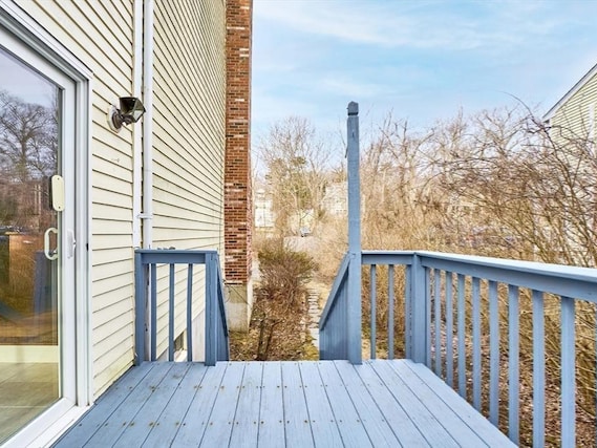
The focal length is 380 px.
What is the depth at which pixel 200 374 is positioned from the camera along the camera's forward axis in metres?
2.71

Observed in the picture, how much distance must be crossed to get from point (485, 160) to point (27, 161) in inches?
157

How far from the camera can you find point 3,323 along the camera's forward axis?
1.70m

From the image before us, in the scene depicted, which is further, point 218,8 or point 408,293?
point 218,8

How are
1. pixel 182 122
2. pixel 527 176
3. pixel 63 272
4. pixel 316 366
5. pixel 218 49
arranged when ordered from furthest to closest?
pixel 218 49 > pixel 182 122 > pixel 527 176 > pixel 316 366 > pixel 63 272

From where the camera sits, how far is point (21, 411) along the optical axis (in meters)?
1.78

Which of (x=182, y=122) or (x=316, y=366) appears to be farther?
(x=182, y=122)

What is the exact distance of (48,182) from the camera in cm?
199

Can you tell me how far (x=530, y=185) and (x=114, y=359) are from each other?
387 centimetres

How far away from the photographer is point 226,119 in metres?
7.95

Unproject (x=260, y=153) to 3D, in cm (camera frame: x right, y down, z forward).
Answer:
(-175, -326, 1768)

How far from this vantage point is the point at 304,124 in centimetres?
1761

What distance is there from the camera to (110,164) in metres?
2.59

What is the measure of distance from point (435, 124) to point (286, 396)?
7.63m

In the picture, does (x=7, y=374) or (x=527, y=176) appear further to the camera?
(x=527, y=176)

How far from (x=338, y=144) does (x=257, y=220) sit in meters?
4.93

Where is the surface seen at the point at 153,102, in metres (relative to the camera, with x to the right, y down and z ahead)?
(-1.33, -1.12, 3.50)

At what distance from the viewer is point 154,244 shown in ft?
11.8

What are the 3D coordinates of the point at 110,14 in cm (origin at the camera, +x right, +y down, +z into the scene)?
(-128, -143, 259)

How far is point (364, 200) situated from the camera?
868cm

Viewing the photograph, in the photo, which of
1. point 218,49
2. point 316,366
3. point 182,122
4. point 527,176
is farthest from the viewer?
point 218,49

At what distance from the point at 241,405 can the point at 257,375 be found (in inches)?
18.3

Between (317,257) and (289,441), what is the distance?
398 inches
